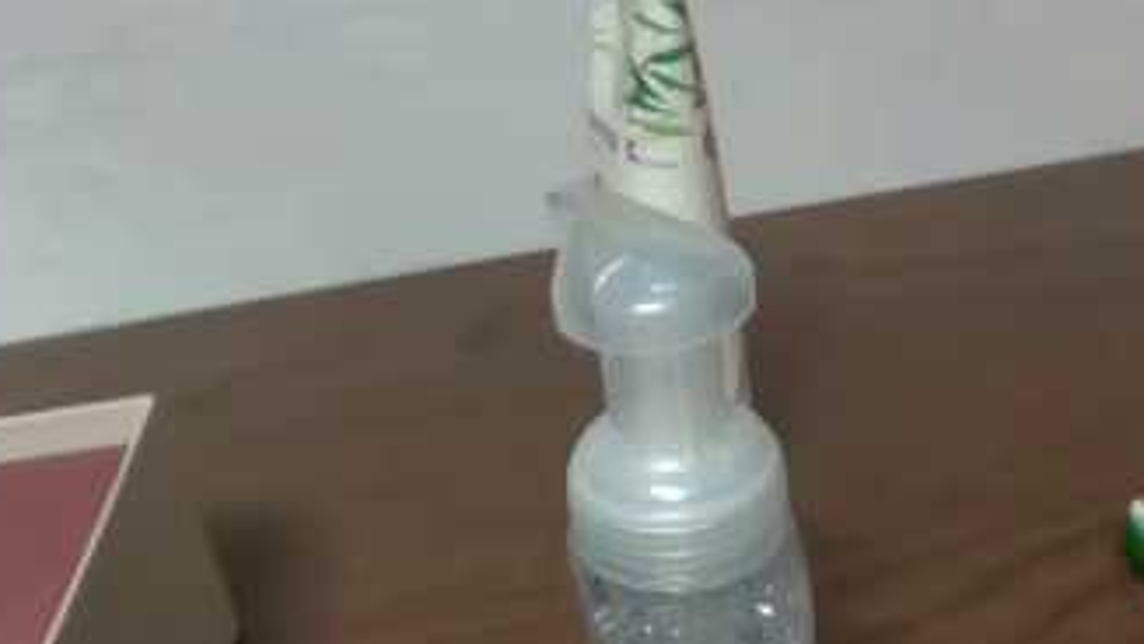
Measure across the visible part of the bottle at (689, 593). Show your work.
True size ≈ 4.1 cm
Endpoints: (585, 612), (805, 572)
Size in the image = √((805 - 585)² + (612 - 572)²) = 224 px
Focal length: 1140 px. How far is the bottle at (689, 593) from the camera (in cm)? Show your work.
Distance = focal length · true size / size in the image = 1140 · 4.1 / 224 = 20.9 cm
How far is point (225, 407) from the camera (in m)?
0.52
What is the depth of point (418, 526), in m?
0.42
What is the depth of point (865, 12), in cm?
56.0
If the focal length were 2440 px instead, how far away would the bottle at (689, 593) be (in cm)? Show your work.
Distance = focal length · true size / size in the image = 2440 · 4.1 / 224 = 44.7 cm
